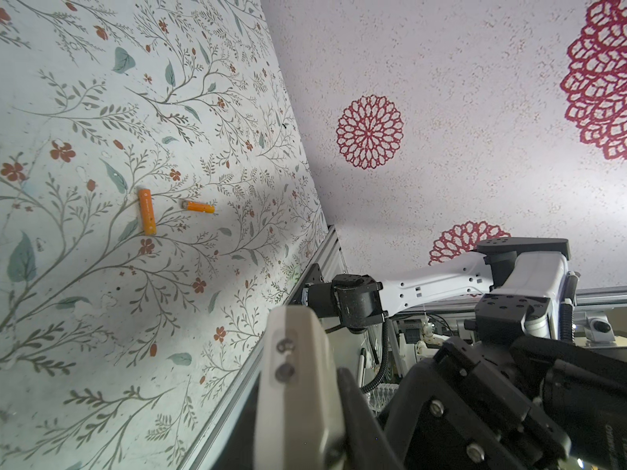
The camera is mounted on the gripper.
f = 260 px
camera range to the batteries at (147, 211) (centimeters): 25
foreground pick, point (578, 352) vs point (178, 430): point (578, 352)
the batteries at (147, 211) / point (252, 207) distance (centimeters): 19
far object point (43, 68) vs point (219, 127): point (219, 127)
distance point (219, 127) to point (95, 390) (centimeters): 33
